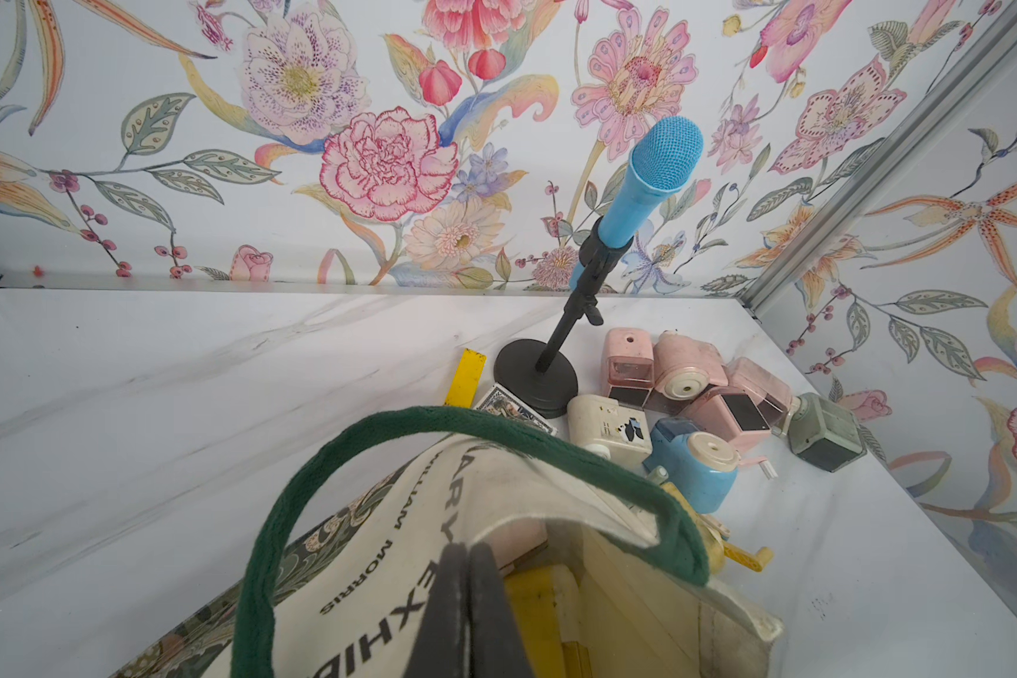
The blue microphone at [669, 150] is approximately 3.8 centimetres in width.
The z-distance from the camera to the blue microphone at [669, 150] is 28.5 centimetres.
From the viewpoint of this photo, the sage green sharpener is 50.4 centimetres away.
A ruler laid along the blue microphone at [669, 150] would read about 11.6 centimetres.
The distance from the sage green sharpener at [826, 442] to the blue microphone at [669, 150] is 45.3 centimetres.
